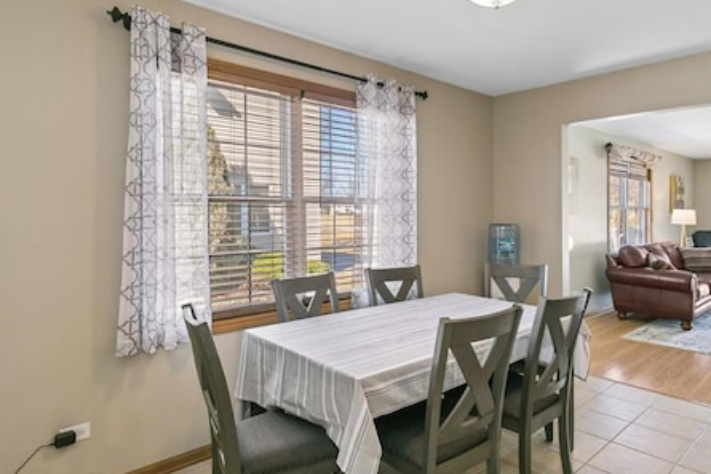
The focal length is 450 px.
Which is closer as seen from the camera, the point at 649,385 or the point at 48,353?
the point at 48,353

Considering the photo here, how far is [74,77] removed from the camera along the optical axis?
92.5 inches

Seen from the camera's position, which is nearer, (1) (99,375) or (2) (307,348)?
(2) (307,348)

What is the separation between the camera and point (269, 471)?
1725 millimetres

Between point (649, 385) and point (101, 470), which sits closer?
point (101, 470)

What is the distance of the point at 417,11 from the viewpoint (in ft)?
8.71

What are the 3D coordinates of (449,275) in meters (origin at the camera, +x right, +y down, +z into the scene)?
(0.90, 0.35, 4.18)

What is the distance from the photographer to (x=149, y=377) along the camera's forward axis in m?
2.61

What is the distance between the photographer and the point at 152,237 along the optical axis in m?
2.47

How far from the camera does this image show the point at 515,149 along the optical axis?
4.39 m

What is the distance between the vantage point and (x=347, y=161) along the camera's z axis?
3384 millimetres

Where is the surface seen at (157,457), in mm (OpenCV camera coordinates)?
(-1054, 1188, 2649)

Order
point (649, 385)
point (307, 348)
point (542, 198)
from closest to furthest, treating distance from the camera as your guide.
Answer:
point (307, 348) < point (649, 385) < point (542, 198)

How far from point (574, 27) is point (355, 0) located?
1.43 metres

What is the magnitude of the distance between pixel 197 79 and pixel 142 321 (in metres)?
1.34

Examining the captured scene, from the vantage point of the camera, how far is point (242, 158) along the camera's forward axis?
9.55 ft

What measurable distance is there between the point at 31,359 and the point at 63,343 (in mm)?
130

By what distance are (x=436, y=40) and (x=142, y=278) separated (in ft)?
7.88

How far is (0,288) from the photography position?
2223 mm

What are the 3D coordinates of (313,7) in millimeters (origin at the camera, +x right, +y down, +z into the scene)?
(-236, -1372, 2650)

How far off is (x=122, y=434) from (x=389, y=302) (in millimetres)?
1650

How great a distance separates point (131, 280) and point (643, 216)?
7.50 m

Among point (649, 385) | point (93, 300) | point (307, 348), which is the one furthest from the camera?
point (649, 385)
